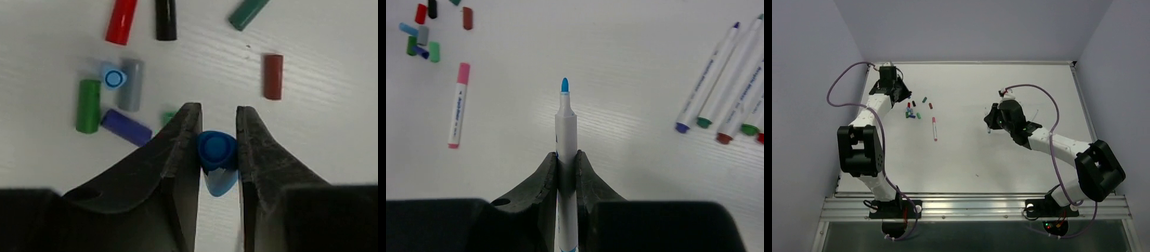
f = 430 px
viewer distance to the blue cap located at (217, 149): 12.3cm
